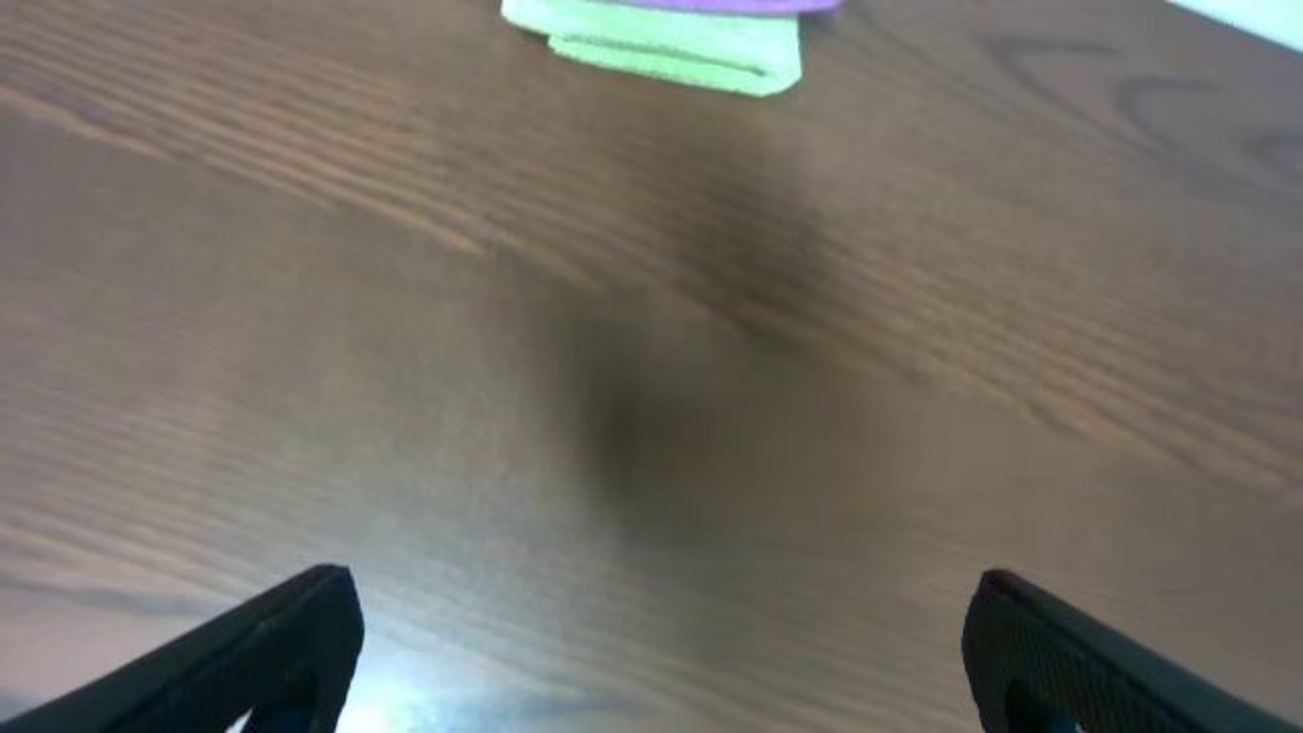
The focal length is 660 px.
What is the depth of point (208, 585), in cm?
26.6
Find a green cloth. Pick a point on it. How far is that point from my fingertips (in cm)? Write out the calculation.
Where the fingertips would meet: at (649, 601), depth ≈ 9.5 cm
Green cloth: at (717, 51), depth ≈ 35.8 cm
Ahead = object depth - fingertip depth = 35.8 - 9.5 = 26.3 cm
Right of the fingertips ≈ 3.4 cm
Down from the fingertips ≈ -20.5 cm
Distance = sqrt(ahead^2 + right^2 + down^2) = sqrt(26.3^2 + 3.4^2 + (-20.5)^2) = 33.5 cm
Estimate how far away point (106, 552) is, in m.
0.263
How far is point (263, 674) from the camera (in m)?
0.075
